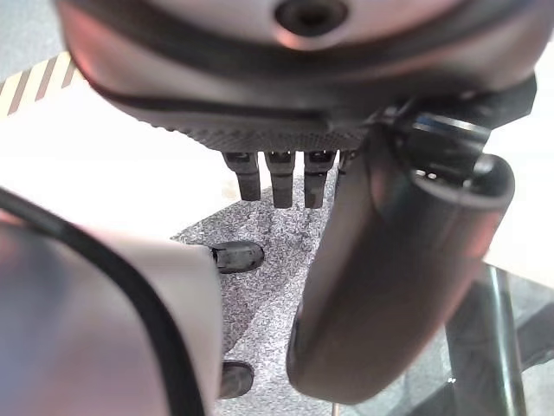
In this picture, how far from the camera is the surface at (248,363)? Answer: about 549 millimetres
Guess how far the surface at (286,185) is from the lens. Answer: about 168 millimetres
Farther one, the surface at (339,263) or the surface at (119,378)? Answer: the surface at (119,378)
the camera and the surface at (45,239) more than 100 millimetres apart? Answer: yes
